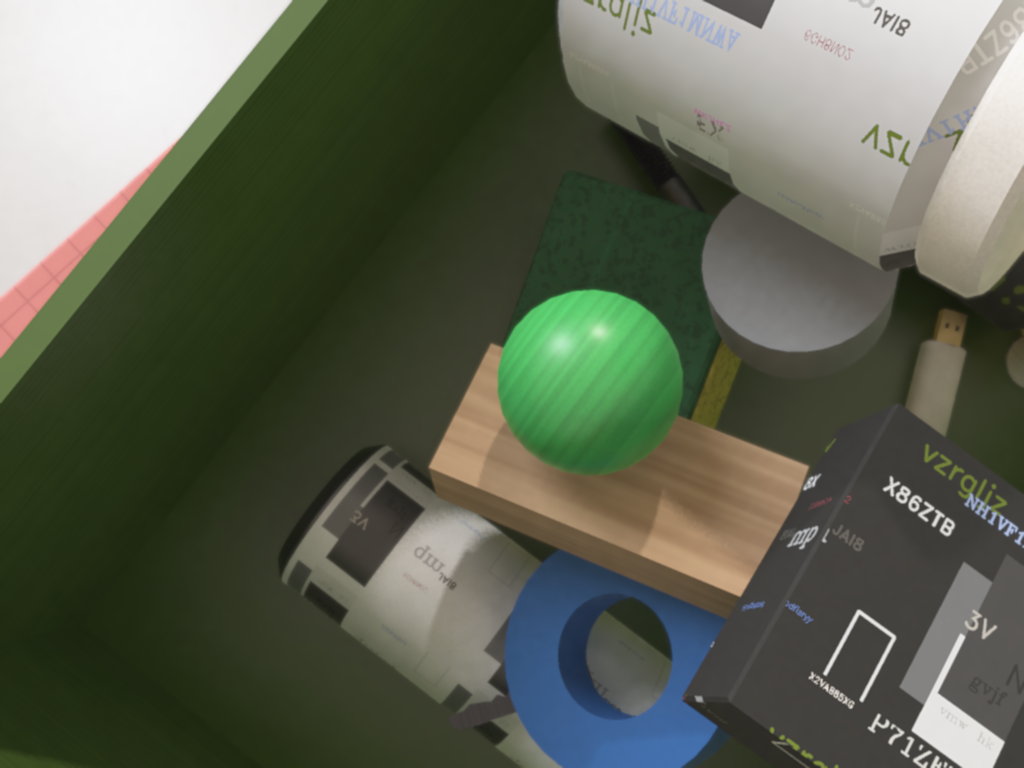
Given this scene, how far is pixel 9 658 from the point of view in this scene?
0.317 metres

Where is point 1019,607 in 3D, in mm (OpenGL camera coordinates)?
(110, -48, -248)

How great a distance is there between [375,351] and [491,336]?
0.132ft

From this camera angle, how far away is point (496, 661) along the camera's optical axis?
332 mm

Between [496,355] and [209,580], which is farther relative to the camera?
[209,580]

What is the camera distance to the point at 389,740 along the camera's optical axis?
0.381 metres

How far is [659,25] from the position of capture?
24.3cm

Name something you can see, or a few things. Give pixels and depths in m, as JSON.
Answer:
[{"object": "can", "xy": [440, 594], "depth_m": 0.334}, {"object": "plug", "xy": [938, 372], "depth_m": 0.384}]

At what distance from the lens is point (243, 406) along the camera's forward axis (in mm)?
383

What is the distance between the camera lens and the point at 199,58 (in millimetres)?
1275

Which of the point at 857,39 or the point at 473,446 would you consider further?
the point at 473,446

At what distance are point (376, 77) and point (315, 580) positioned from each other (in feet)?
0.482

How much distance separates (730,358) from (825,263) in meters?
0.059

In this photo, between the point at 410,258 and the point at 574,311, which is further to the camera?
the point at 410,258

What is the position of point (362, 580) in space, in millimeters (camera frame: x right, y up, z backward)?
(-44, -57, -336)

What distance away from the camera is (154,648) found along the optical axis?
1.260 ft

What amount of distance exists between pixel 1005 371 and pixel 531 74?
0.195m

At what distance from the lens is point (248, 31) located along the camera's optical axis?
1.279 m
